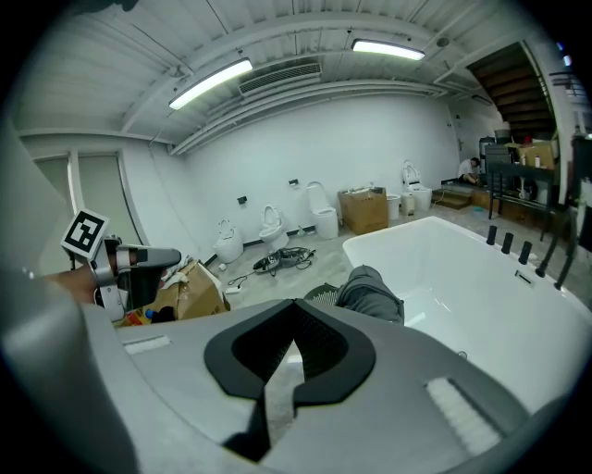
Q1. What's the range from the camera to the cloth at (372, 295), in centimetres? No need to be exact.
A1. It's 40 centimetres away.

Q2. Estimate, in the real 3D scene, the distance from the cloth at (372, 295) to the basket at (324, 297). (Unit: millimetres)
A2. Roughly 578 millimetres in a straight line.

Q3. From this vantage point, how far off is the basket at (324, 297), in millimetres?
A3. Somewhere near 921 millimetres.

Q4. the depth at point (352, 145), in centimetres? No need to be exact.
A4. Looks like 232 centimetres.

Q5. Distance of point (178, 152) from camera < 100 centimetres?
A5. no

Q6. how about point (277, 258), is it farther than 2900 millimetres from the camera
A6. no

